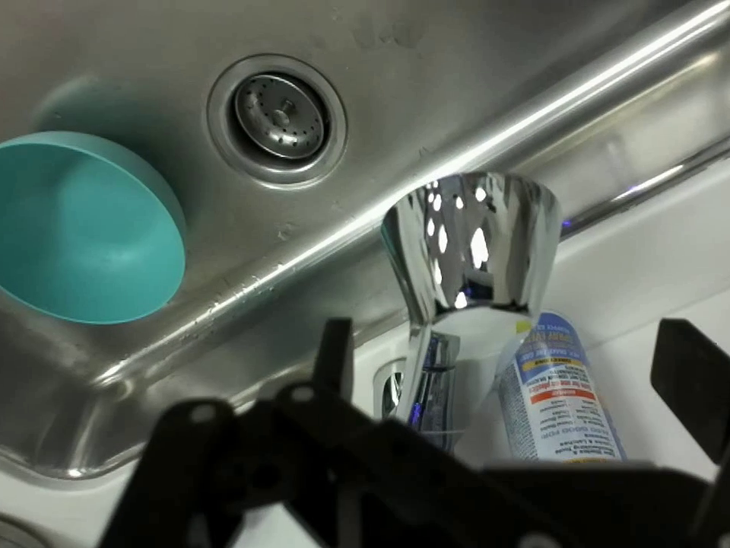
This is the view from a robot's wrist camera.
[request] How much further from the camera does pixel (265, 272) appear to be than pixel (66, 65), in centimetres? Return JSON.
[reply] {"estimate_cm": 10}
